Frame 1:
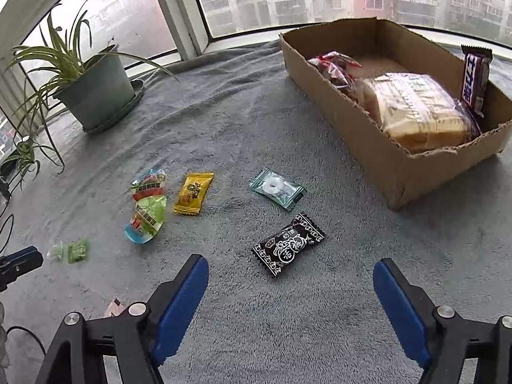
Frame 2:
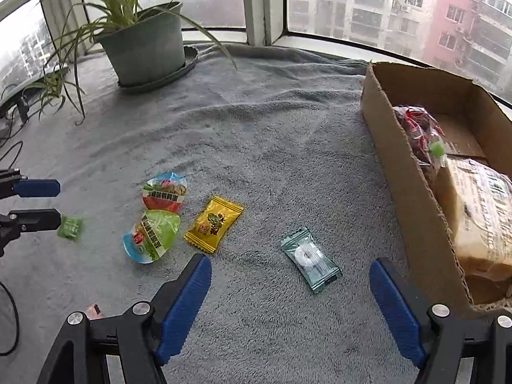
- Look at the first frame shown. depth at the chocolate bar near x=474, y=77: 0.18 m.
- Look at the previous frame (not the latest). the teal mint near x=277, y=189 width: 0.02 m.
